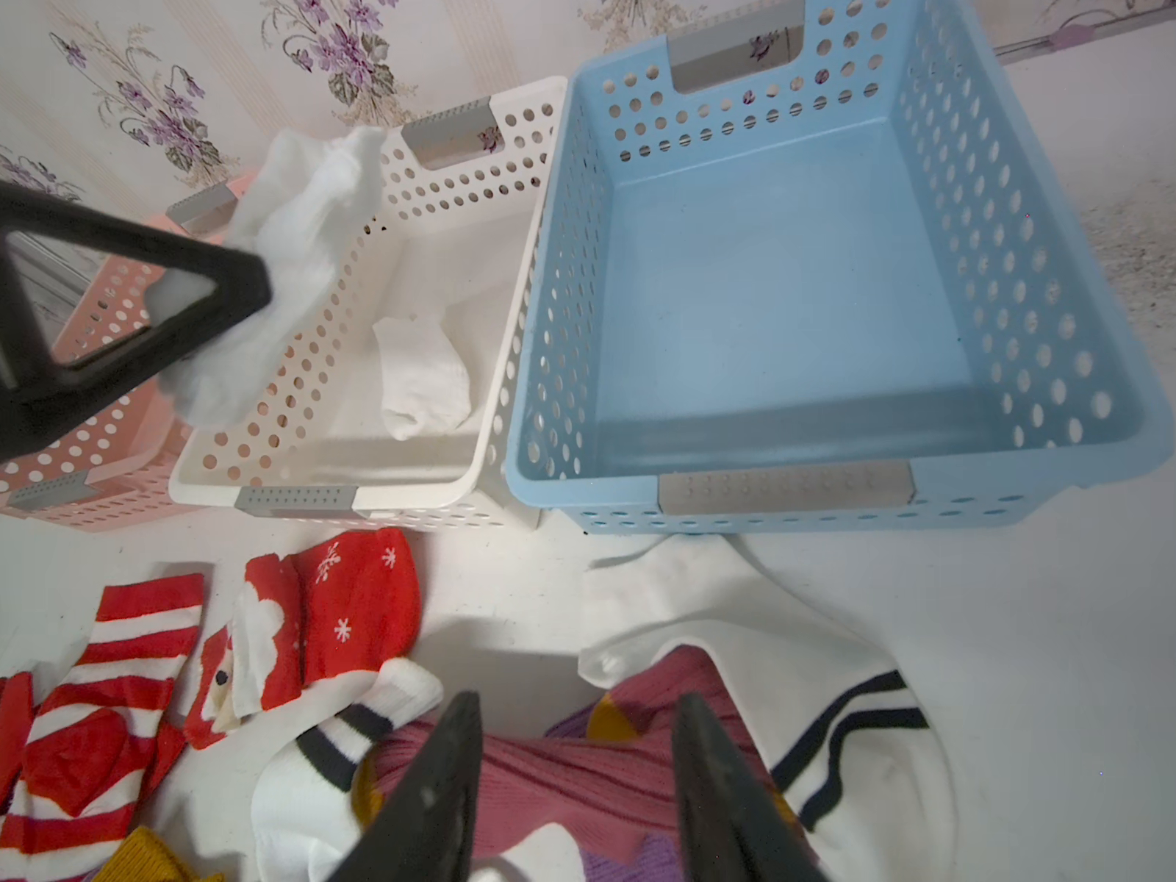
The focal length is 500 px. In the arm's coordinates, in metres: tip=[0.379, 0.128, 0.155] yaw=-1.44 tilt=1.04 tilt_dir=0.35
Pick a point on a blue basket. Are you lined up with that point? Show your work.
Blue basket: at (830, 338)
Where the gripper would land if lowered straight down: (686, 739)
Gap right in the image ≈ 0.099 m
Gap up in the image ≈ 0.181 m
Image right, in the arm's axes = (cos(yaw), sin(yaw)) = (cos(-1.44), sin(-1.44)) = (0.130, -0.991)
Image up, in the arm's axes = (-sin(yaw), cos(yaw)) = (0.991, 0.130)
Move = gap right · image right + gap up · image up = 0.099 · (0.130, -0.991) + 0.181 · (0.991, 0.130) = (0.192, -0.075) m
Target = tip + move = (0.379, 0.128) + (0.192, -0.075) = (0.571, 0.053) m
Distance to move = √(0.192² + (-0.075)²) = 0.206 m
Lined up (within 0.02 m)? 0.206 ≥ 0.02, so no
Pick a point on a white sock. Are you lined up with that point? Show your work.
White sock: at (300, 806)
Where the gripper would land if lowered straight down: (686, 739)
Gap right in the image ≈ -0.163 m
Gap up in the image ≈ -0.025 m
Image right, in the arm's axes = (cos(yaw), sin(yaw)) = (cos(-1.44), sin(-1.44)) = (0.130, -0.991)
Image up, in the arm's axes = (-sin(yaw), cos(yaw)) = (0.991, 0.130)
Move = gap right · image right + gap up · image up = -0.163 · (0.130, -0.991) + (-0.025) · (0.991, 0.130) = (-0.046, 0.158) m
Target = tip + move = (0.379, 0.128) + (-0.046, 0.158) = (0.333, 0.286) m
Distance to move = √((-0.046)² + 0.158²) = 0.165 m
Lined up (within 0.02 m)? 0.165 ≥ 0.02, so no
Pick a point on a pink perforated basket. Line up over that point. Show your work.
Pink perforated basket: at (90, 482)
Where the gripper would land if lowered straight down: (686, 739)
Gap right in the image ≈ -0.354 m
Gap up in the image ≈ 0.132 m
Image right, in the arm's axes = (cos(yaw), sin(yaw)) = (cos(-1.44), sin(-1.44)) = (0.130, -0.991)
Image up, in the arm's axes = (-sin(yaw), cos(yaw)) = (0.991, 0.130)
Move = gap right · image right + gap up · image up = -0.354 · (0.130, -0.991) + 0.132 · (0.991, 0.130) = (0.085, 0.368) m
Target = tip + move = (0.379, 0.128) + (0.085, 0.368) = (0.464, 0.496) m
Distance to move = √(0.085² + 0.368²) = 0.378 m
Already lined up (within 0.02 m)? 0.378 ≥ 0.02, so no
